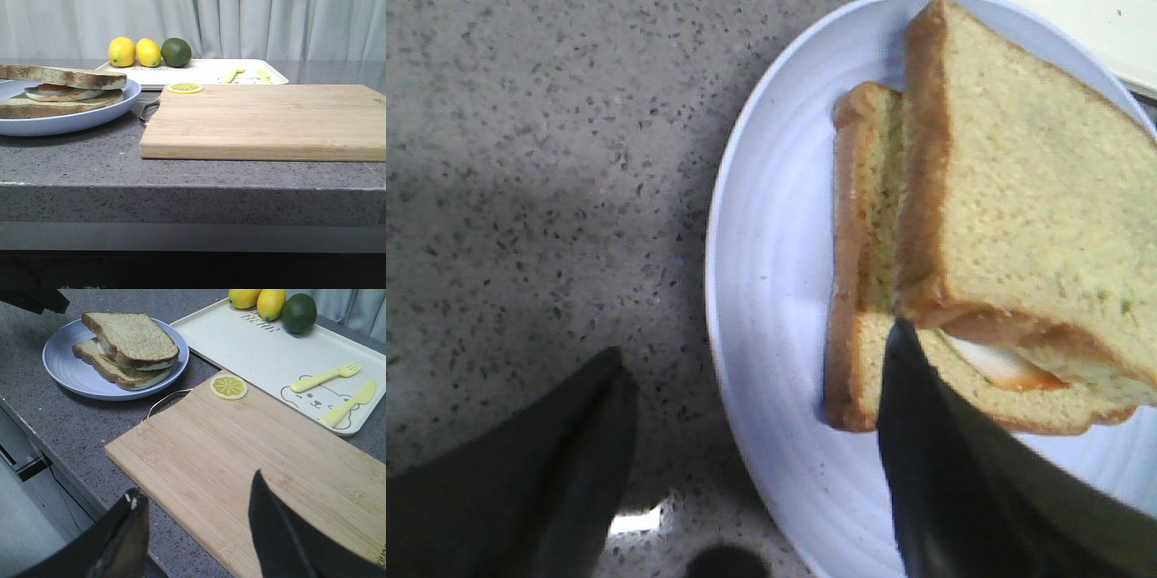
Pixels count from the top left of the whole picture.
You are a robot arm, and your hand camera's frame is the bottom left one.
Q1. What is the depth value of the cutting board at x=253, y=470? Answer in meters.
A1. 0.359m from the camera.

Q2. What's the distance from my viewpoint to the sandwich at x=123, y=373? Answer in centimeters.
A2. Somewhere near 44.8cm.

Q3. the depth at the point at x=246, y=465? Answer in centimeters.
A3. Close to 36.2cm.

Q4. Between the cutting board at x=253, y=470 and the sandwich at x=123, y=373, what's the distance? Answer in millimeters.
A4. My estimate is 238mm.

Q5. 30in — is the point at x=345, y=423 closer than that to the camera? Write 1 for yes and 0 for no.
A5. 1

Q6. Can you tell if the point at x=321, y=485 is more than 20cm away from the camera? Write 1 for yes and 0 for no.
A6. 1

